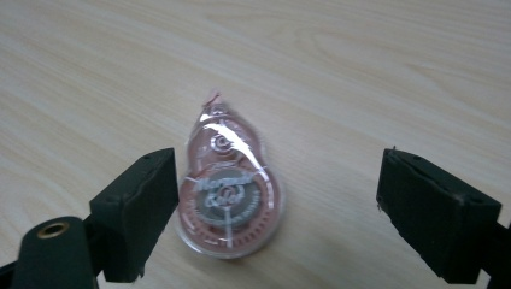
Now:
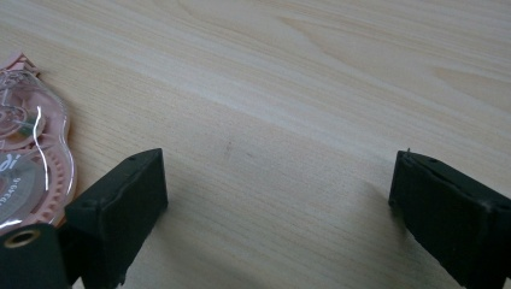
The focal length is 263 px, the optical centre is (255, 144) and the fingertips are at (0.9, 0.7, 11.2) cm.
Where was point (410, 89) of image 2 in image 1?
out of view
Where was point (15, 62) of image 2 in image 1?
[215, 96]
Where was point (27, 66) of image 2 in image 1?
[220, 100]
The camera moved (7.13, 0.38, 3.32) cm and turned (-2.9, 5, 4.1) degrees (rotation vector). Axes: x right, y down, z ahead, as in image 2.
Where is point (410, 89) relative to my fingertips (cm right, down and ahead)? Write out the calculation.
Match in image 1: out of view, so can't triangulate
Depth by eye ≈ 12.6 cm
Right of the camera = (x - centre x) · depth / focal length = (410 - 255) · 12.6 / 263 = 7.4 cm
Down from the camera = (y - centre y) · depth / focal length = (89 - 144) · 12.6 / 263 = -2.6 cm
Offset = (right, down, depth) - fingertips = (7.4, -2.6, 12.6) - (0.9, 0.7, 11.2) = (6.5, -3.3, 1.4) cm
Between the fingers? no
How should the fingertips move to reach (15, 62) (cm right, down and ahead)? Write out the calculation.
Match in image 1: (215, 96)
Lens distortion: small
Without the rotation = (215, 96) rotated by (2.9, -5, -4.1) degrees = (187, 85)
Disparity in x = 187 - 15 = 172 px
Pixels from centre = 187 - 255 = -68 px
Depth = (focal length · move right - pixels from centre · move ahead) / disparity = (263 · 7.13 - (-68) · 3.32) / 172 = (1875.19 - (-225.76)) / 172 = 2100.95 / 172 = 12.2 cm
Right of the camera = (x - centre x) · depth / focal length = (15 - 255) · 12.2 / 263 = -11.1 cm
Down from the camera = (y - centre y) · depth / focal length = (62 - 144) · 12.2 / 263 = -3.8 cm
Offset = (right, down, depth) - fingertips = (-11.1, -3.8, 12.2) - (0.9, 0.7, 11.2) = (-12.0, -4.5, 1.0) cm
Between the fingers? no
